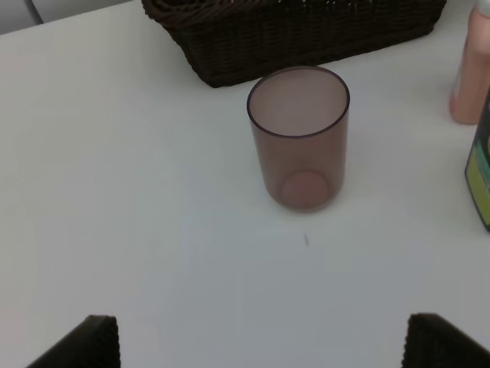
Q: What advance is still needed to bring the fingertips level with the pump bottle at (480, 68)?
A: 293 millimetres in the pointing direction.
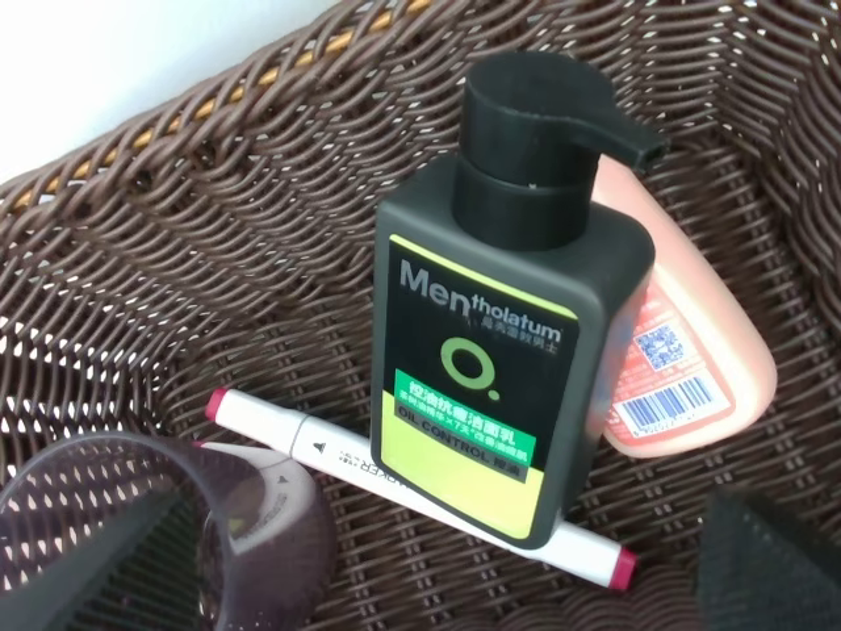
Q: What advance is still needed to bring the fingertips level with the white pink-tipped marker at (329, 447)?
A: 130 millimetres in the pointing direction.
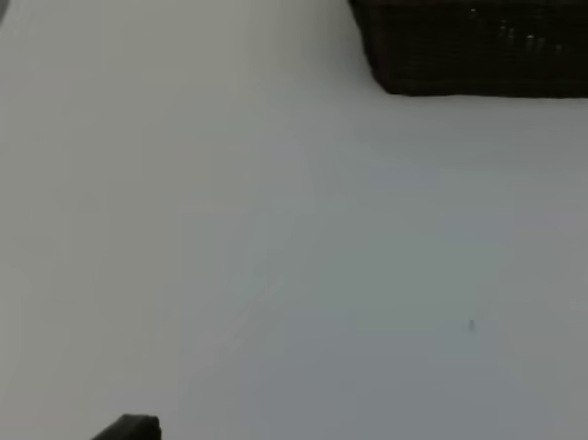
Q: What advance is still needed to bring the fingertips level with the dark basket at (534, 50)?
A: 367 millimetres in the pointing direction.
